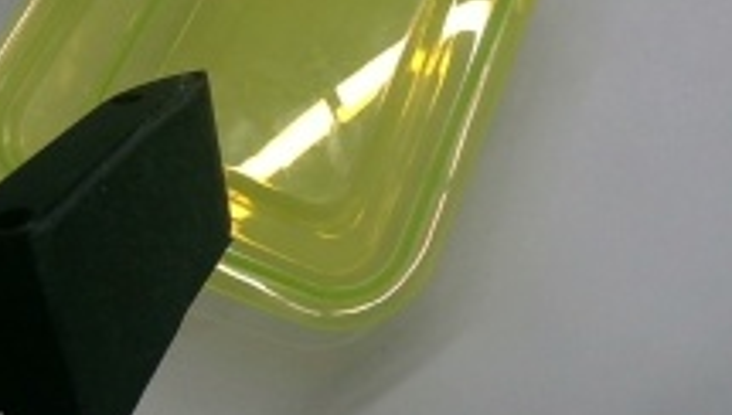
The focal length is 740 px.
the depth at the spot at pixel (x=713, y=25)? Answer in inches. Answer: The depth is 9.0 inches.
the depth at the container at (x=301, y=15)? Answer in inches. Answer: The depth is 8.4 inches.
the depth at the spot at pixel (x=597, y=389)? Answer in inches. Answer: The depth is 8.0 inches.
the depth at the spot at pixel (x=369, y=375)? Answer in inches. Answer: The depth is 8.1 inches.
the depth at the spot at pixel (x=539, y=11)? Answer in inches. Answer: The depth is 9.1 inches.
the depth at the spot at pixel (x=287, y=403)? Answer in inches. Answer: The depth is 8.0 inches.
